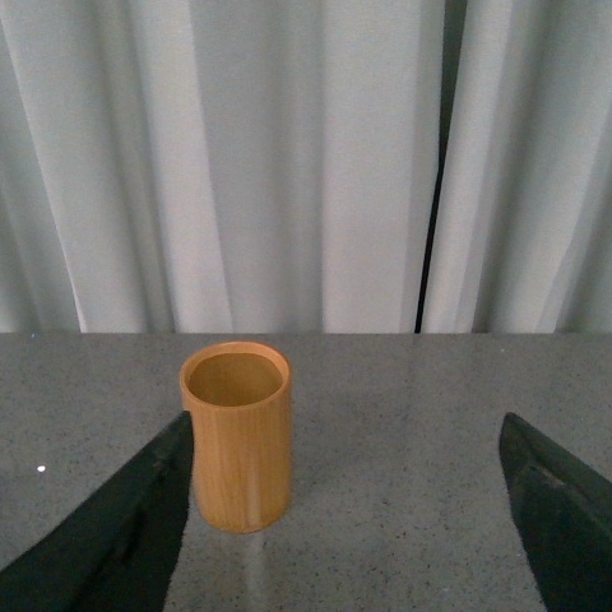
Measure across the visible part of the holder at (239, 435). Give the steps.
True size ≈ 14.6 cm
Edges: (235, 342), (238, 533)
Size in the image = √((238 − 235)² + (533 − 342)²) = 191 px
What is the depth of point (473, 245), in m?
0.602
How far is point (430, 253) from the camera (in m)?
0.645
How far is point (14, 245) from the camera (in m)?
0.665
